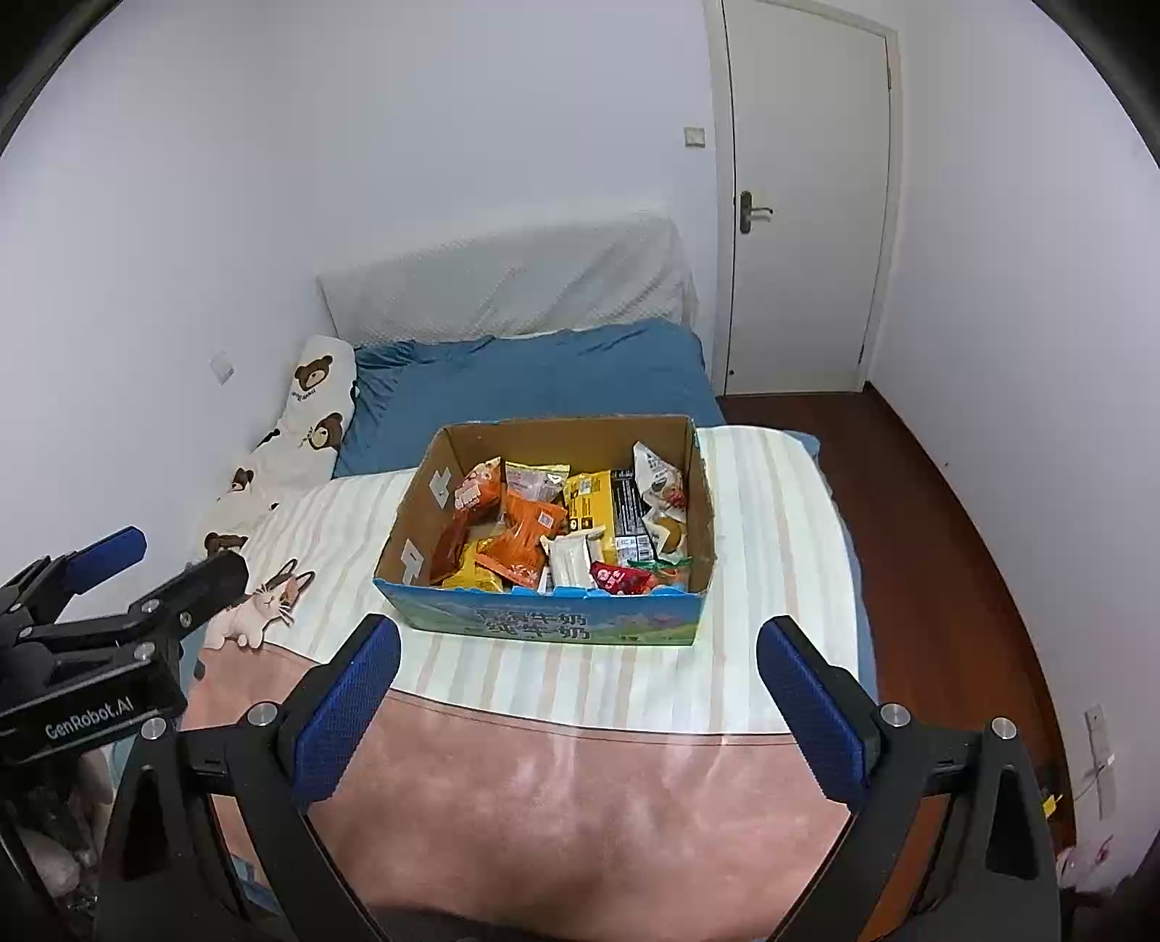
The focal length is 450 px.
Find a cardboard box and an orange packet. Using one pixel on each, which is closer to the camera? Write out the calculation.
Cardboard box: at (589, 616), depth: about 40.3 cm
Orange packet: at (513, 554), depth: about 48.8 cm
Depths: 40.3 < 48.8
Closer to the camera: cardboard box
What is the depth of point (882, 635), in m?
1.25
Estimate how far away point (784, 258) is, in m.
1.65
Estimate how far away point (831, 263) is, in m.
1.65
